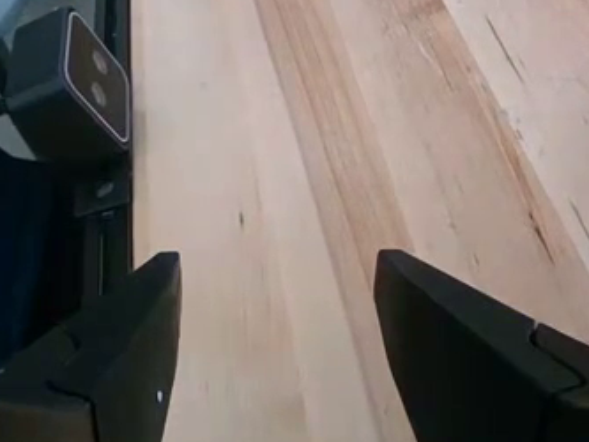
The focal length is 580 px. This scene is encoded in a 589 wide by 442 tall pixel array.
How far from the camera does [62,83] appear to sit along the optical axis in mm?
190

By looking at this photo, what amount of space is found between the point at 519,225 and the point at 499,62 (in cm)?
6.9

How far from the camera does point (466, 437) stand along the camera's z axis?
0.264 ft

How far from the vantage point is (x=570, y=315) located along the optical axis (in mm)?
170

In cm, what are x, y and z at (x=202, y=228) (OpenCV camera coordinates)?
(-3.4, 0.3, 21.2)

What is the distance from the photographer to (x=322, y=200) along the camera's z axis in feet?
0.677

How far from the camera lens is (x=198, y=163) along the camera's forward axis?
8.99 inches

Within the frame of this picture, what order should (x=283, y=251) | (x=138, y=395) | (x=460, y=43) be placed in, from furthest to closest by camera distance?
(x=460, y=43), (x=283, y=251), (x=138, y=395)

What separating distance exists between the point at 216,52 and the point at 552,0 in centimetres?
13.9

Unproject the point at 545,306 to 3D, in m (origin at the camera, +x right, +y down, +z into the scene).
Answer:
(0.071, 0.024, 0.172)

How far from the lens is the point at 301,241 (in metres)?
0.200

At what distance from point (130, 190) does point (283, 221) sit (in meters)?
0.065

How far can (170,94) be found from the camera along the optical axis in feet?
0.827

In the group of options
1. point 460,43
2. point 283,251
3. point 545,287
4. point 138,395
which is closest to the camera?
point 138,395

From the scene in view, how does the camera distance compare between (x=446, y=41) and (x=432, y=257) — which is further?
(x=446, y=41)

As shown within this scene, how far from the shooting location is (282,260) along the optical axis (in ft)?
0.651

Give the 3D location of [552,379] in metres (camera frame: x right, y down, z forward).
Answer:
(0.027, 0.017, 0.066)

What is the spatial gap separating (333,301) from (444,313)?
4.12 inches

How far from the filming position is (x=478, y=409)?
7.7cm

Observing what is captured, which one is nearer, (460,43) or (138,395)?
(138,395)

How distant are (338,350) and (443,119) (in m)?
0.092

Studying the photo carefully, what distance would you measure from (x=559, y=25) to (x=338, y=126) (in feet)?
0.296

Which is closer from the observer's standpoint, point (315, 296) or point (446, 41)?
point (315, 296)
